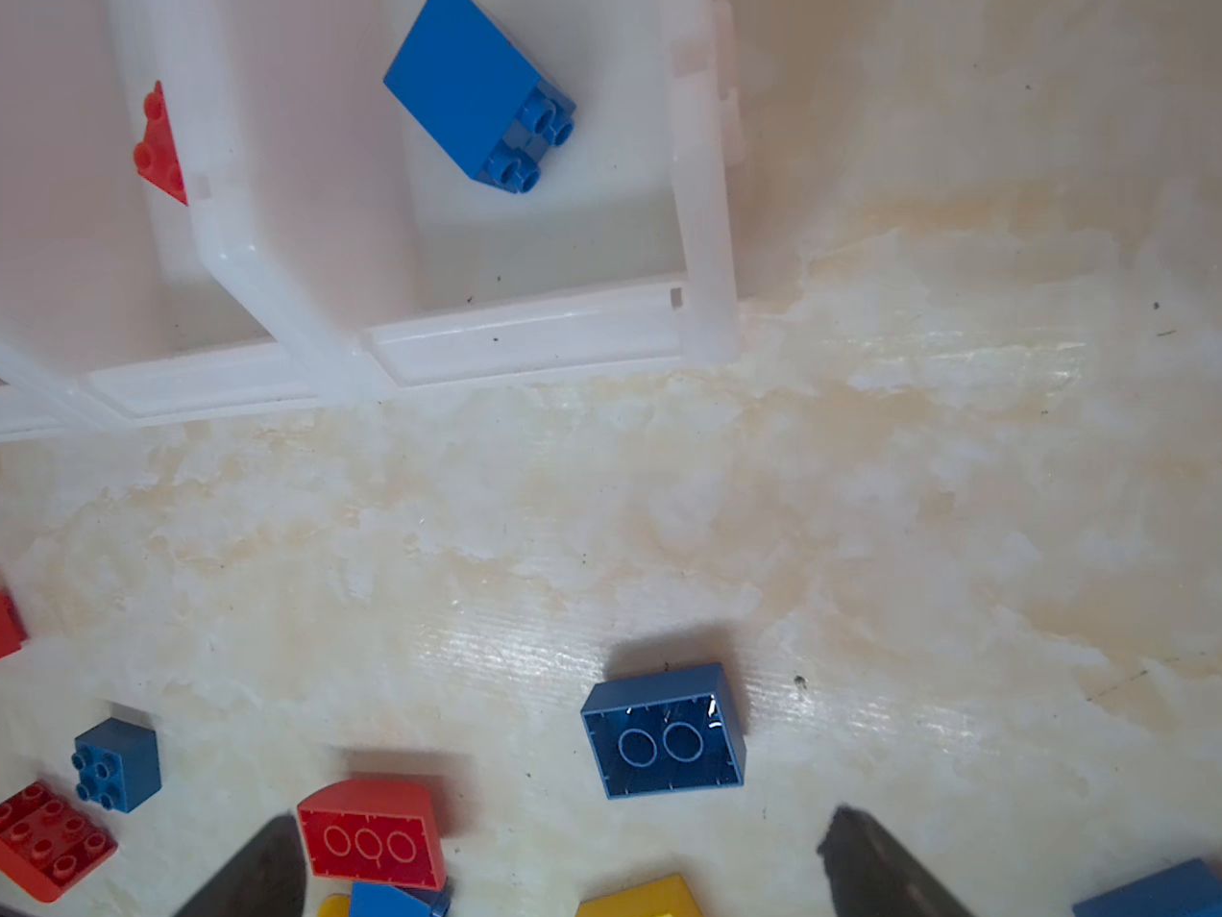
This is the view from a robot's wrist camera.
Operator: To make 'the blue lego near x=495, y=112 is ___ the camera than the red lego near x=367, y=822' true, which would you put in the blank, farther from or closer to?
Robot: closer to
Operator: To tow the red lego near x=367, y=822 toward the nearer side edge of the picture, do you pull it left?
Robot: yes
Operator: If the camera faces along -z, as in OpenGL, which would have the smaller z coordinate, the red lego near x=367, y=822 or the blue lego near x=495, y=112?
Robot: the red lego
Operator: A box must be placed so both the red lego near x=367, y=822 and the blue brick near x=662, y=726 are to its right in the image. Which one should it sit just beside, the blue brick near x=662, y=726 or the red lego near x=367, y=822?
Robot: the red lego
